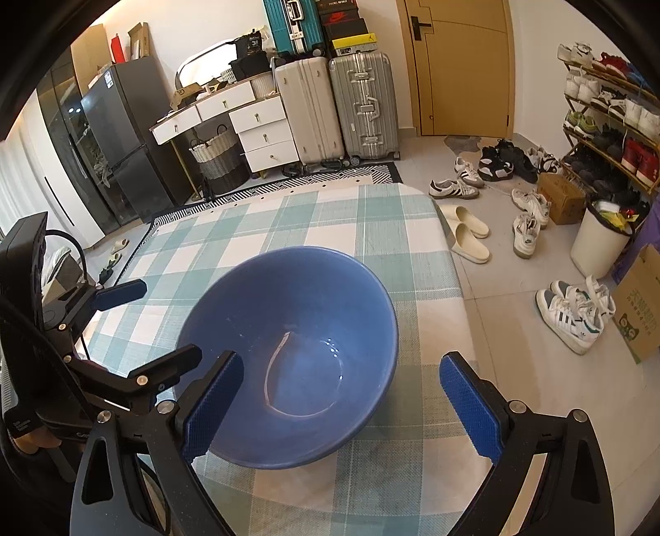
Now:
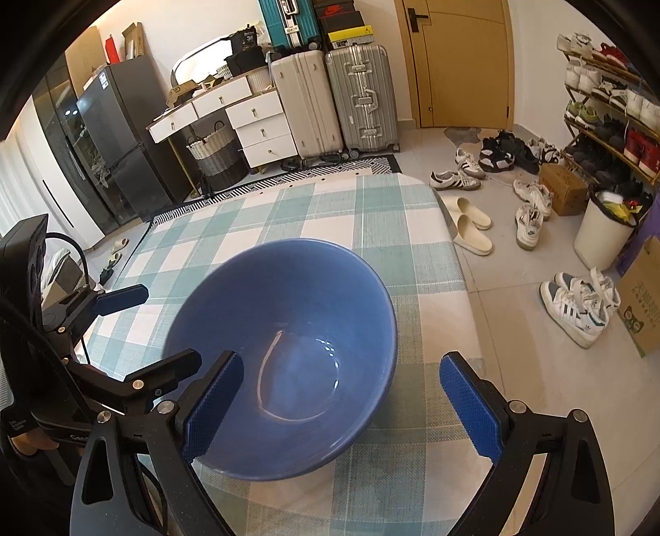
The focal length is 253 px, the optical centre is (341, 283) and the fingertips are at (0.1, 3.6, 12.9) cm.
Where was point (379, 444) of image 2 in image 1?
[379, 440]
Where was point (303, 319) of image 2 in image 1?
[308, 322]
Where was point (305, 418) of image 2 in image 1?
[310, 414]
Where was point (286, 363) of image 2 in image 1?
[292, 363]
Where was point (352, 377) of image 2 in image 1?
[355, 376]
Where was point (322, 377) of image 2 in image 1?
[326, 377]
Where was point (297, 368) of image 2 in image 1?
[302, 368]
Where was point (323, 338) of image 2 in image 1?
[327, 340]
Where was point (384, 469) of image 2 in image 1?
[383, 464]
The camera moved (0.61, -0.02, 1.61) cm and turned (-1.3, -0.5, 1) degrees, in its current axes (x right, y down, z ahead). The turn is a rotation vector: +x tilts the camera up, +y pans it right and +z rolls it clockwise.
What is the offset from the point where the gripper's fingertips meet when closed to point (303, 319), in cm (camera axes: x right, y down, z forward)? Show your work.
Same point in image 1: (308, 322)
Lens distortion: small
With the camera's turn undone = (308, 322) rotated by (1.3, 0.5, -1) degrees = (311, 317)
Disparity in x = 311 − 303 = 8 px, too small to triangulate
Estimated depth ≈ 22.9 cm
Right of the camera = (x − centre x) × depth ÷ focal length = (303 − 341) × 22.9 ÷ 253 = -3.4 cm
Down from the camera = (y − centre y) × depth ÷ focal length = (319 − 283) × 22.9 ÷ 253 = 3.3 cm
Offset = (right, down, depth) − fingertips = (-3.4, 3.3, 22.9) − (0.1, 3.6, 12.9) = (-3.5, -0.3, 10.0) cm
Between the fingers? no
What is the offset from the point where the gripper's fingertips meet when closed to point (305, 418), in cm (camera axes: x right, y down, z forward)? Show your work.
Same point in image 1: (310, 414)
Lens distortion: noticeable, but triangulation still works here
With the camera's turn undone = (310, 414) rotated by (1.3, 0.5, -1) degrees = (315, 407)
Disparity in y = 407 − 418 = -11 px
Pixels from centre = 407 − 283 = 124 px
Depth = (focal length × move down − pixels from centre × move ahead) ÷ disparity = (253 × (-0.02) − 124 × 1.61) ÷ (-11) = (-5.06 − 199.64) ÷ (-11) = -204.7 ÷ (-11) = 18.6 cm
Right of the camera ≈ -2.9 cm
Down from the camera ≈ 11.1 cm
Offset = (right, down, depth) − fingertips = (-2.9, 11.1, 18.6) − (0.1, 3.6, 12.9) = (-3.0, 7.5, 5.7) cm
Between the fingers? no
